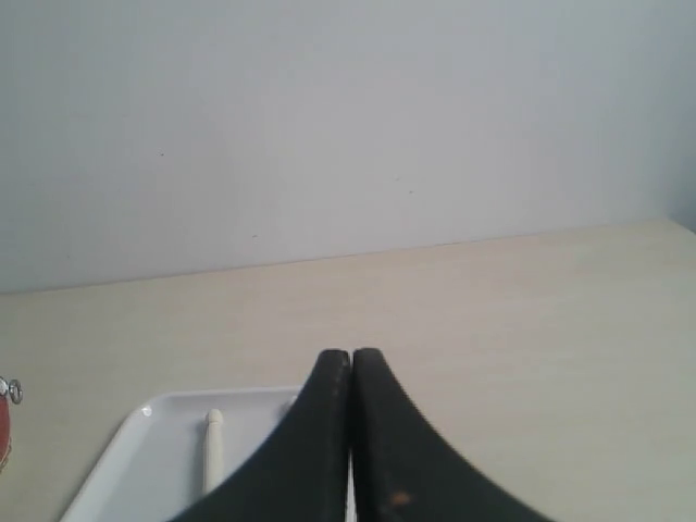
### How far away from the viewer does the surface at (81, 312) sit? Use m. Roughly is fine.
The depth is 0.64 m.

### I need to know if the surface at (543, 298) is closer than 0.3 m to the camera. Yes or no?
No

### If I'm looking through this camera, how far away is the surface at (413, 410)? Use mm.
90 mm.

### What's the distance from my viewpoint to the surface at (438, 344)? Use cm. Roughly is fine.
Roughly 50 cm from the viewpoint.

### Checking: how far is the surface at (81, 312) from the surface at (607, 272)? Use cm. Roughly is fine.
Straight line: 61 cm.

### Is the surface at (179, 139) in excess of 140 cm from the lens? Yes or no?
No

